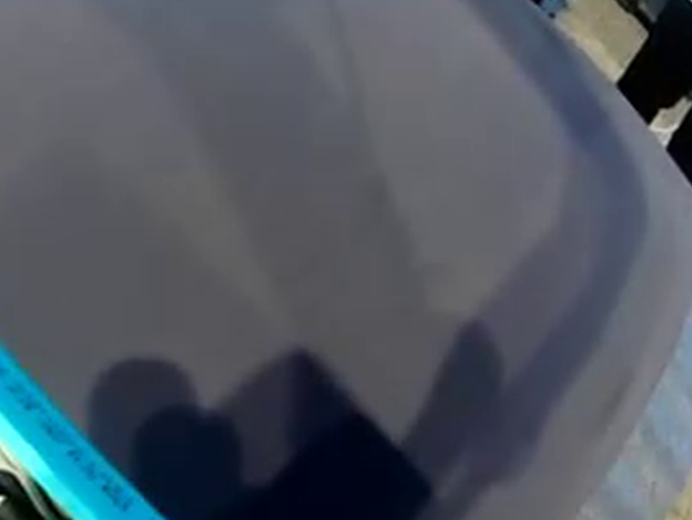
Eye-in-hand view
the point at (428, 191) distance from viewpoint (cm): 43.6
foreground pick, the point at (243, 287) vs the point at (502, 328): point at (243, 287)
closer: the point at (14, 81) or the point at (559, 405): point at (14, 81)
